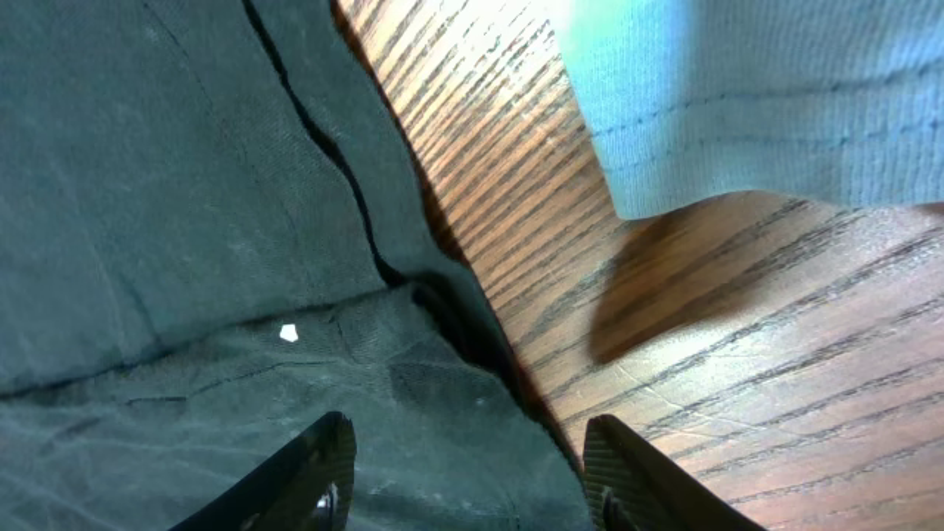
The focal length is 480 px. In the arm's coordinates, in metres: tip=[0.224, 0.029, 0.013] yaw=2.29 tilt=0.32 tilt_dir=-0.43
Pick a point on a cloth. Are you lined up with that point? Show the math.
Cloth: at (748, 95)
Going straight down, the gripper lands at: (496, 359)
Offset right in the picture ≈ 0.035 m
Offset up in the picture ≈ 0.065 m
Picture right, in the arm's axes = (cos(yaw), sin(yaw)) = (cos(2.29), sin(2.29)) = (-0.659, 0.752)
Picture up, in the arm's axes = (-sin(yaw), cos(yaw)) = (-0.752, -0.659)
Move = offset right × picture right + offset up × picture up = 0.035 × (-0.659, 0.752) + 0.065 × (-0.752, -0.659) = (-0.072, -0.017) m
Goal = tip + move = (0.224, 0.029) + (-0.072, -0.017) = (0.152, 0.012) m
Distance to move = √((-0.072)² + (-0.017)²) = 0.074 m
Lined up (within 0.02 m)? 0.074 ≥ 0.02, so no
